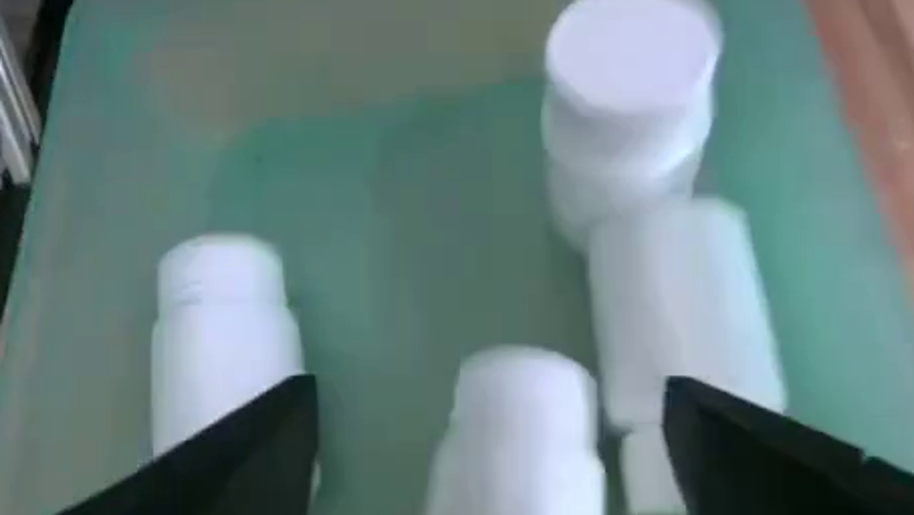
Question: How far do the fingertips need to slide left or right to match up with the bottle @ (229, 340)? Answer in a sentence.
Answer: My estimate is 0.07 metres to the left.

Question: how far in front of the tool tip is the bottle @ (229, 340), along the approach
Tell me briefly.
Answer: 0.06 metres ahead.

